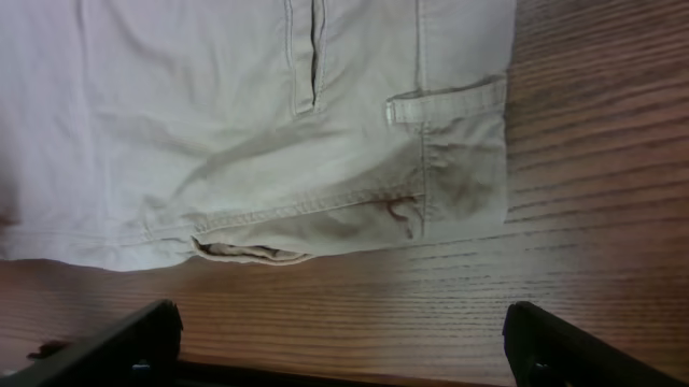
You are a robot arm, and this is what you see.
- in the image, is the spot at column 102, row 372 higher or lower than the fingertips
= lower
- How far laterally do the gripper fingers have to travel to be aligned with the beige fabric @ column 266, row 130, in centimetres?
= 4.8 left
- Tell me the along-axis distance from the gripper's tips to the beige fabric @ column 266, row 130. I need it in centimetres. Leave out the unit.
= 14.4
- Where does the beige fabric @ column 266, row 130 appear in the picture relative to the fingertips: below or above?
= above
